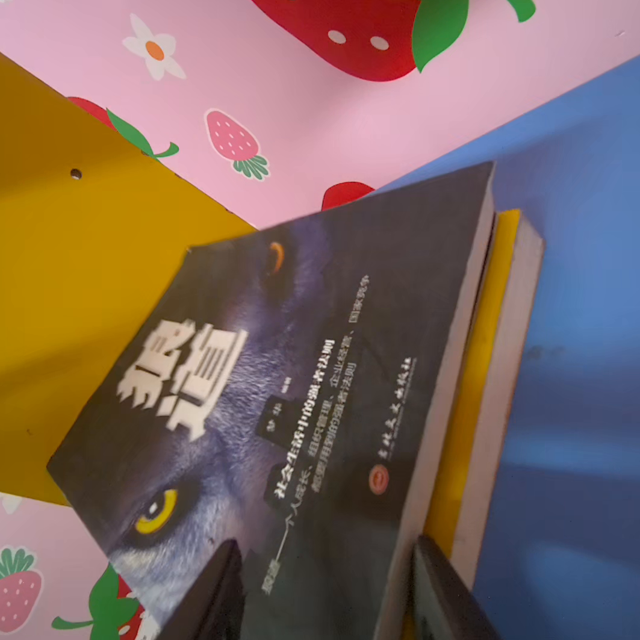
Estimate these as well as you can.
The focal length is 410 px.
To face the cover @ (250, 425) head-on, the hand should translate 2 centimeters left and 0 centimeters up.
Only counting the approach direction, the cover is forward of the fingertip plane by 4 centimeters.
